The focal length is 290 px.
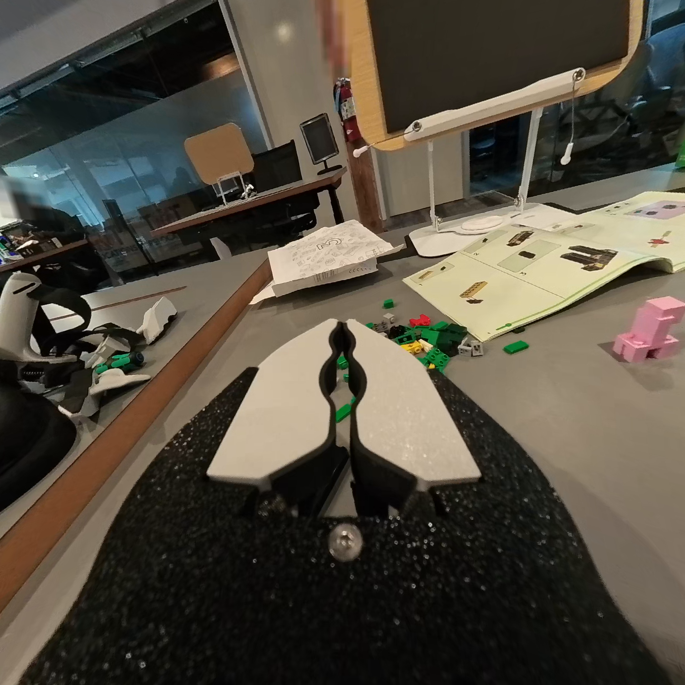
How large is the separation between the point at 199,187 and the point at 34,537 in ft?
14.749

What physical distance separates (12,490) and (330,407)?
25.5 centimetres

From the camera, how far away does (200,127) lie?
339.9cm

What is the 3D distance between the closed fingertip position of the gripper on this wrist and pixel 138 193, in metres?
5.064

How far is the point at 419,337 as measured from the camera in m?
0.268

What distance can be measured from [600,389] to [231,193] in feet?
7.051

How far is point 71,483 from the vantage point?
8.14 inches

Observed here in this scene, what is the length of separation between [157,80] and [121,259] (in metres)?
2.174

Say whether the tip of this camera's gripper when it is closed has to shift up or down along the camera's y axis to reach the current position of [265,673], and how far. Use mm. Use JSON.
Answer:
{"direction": "down", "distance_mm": 52}

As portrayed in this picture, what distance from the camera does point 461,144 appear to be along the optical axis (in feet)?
10.569

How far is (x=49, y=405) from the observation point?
258 mm

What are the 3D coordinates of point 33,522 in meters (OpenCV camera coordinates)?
(-0.198, 0.116, 0.184)

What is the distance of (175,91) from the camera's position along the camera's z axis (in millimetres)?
3242

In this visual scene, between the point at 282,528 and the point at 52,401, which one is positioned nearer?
the point at 282,528

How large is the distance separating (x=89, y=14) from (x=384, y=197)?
3450 millimetres

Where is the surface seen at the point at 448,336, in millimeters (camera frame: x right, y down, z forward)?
(95, -6, 255)

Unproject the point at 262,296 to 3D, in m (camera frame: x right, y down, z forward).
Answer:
(-0.122, -0.070, 0.437)

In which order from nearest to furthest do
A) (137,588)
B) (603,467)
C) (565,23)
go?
1. (137,588)
2. (603,467)
3. (565,23)

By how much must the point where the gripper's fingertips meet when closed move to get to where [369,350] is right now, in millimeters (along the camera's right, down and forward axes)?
(10, 12, -39)

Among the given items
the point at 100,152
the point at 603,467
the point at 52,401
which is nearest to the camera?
the point at 603,467

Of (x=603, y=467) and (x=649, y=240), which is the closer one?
(x=603, y=467)

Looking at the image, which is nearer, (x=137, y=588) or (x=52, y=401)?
(x=137, y=588)

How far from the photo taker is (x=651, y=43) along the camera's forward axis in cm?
253.8

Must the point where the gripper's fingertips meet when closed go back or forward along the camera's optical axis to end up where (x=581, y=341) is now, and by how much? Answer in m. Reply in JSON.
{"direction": "forward", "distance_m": 0.078}

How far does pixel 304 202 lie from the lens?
5.447 feet

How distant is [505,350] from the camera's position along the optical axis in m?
0.231
